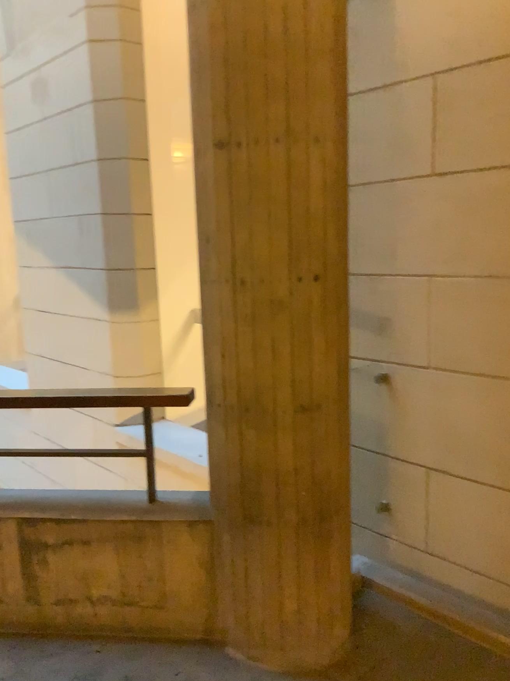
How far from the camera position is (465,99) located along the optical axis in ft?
7.57

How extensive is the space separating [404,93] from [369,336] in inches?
40.6

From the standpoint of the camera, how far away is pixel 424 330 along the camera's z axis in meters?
2.59

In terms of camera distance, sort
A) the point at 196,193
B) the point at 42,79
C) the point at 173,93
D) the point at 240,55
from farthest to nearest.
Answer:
1. the point at 42,79
2. the point at 173,93
3. the point at 196,193
4. the point at 240,55

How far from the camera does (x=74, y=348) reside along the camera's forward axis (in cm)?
494

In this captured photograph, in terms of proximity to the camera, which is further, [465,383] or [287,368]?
[465,383]

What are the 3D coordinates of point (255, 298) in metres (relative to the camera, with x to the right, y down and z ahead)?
(0.00, -0.13, 1.98)

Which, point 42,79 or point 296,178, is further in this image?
point 42,79

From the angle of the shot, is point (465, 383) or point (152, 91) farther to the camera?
point (152, 91)

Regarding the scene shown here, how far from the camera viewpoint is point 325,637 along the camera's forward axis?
220 centimetres

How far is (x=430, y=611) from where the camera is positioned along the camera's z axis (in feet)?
7.92

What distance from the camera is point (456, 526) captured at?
8.52 ft

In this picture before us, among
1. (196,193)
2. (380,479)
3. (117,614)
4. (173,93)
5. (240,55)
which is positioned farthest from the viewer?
(173,93)

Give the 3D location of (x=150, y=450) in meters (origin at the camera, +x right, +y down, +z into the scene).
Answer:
(-0.46, 0.48, 2.73)

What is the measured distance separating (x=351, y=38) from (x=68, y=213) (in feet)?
9.63

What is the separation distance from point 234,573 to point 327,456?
0.54 meters

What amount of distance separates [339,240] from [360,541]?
5.21 feet

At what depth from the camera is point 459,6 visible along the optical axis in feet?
7.47

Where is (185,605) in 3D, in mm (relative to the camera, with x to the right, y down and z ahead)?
(-266, 1008, 2367)

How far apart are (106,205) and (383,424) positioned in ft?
8.72

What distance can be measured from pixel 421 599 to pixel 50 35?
4.56 m

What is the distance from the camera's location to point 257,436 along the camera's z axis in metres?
2.06

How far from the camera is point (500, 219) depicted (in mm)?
2277
